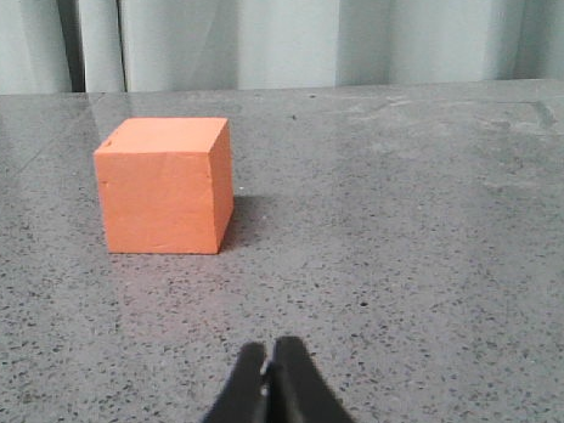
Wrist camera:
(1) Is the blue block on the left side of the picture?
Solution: There is a block on the left side, but it is orange, not blue.
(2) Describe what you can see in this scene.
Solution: An orange block sits on a grey speckled surface, left of centre. Pale vertical panels stand behind the surface, and a blurry dark shape, probably part of the gripper, shows at the bottom edge. The rest of the surface is mostly clear.
(3) Give the 3D distance separating the point at column 458, row 316 and the orange cube @ column 164, row 185. (in centimeters) Format: JSON
Solution: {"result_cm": 15.8}
(4) I want to know how far the point at column 157, row 357 is from the camera. (in centimeters) Format: JSON
Solution: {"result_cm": 24.9}
(5) Camera-to-point at column 438, row 252 range, in centimeters? Format: JSON
Solution: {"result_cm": 32.3}
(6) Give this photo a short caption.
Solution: Orange block on a speckled grey surface
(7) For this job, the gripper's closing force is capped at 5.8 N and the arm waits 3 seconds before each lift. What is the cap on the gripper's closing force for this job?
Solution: The closing force is capped at 5.8 N.
(8) Please report the distance between the lens and the orange cube @ column 164, row 185. (in centimeters) Format: JSON
Solution: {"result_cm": 31.0}
